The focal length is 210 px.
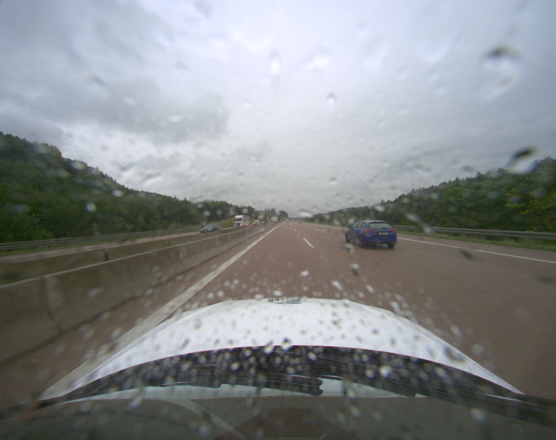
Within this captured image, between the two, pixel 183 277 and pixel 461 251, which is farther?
pixel 461 251

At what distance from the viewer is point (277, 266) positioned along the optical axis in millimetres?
6815

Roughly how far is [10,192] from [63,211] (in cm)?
989

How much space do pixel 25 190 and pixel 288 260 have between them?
5091 cm

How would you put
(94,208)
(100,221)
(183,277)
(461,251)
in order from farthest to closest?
1. (94,208)
2. (100,221)
3. (461,251)
4. (183,277)

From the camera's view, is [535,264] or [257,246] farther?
[257,246]

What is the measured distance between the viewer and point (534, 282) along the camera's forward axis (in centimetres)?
476

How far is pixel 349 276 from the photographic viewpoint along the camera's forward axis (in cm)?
551

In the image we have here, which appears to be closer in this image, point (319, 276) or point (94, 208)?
point (319, 276)

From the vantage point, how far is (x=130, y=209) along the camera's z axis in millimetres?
49944

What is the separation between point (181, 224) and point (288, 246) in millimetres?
72969

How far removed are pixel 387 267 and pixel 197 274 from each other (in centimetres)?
569

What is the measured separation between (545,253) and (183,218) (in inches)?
3180

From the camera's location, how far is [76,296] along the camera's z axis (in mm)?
3196

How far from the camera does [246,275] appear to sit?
19.1ft

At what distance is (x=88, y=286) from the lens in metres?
3.39

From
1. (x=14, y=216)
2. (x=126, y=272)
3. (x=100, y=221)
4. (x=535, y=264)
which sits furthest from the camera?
(x=100, y=221)

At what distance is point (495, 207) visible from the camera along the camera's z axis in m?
40.8

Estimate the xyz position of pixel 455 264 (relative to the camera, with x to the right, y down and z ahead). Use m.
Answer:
(5.58, 1.45, 6.67)

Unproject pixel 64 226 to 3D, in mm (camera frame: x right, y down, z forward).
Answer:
(-38422, 1308, 36681)

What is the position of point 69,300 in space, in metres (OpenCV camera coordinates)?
(-3.13, 1.19, 3.07)

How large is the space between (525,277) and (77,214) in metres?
53.8

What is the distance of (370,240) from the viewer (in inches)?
381
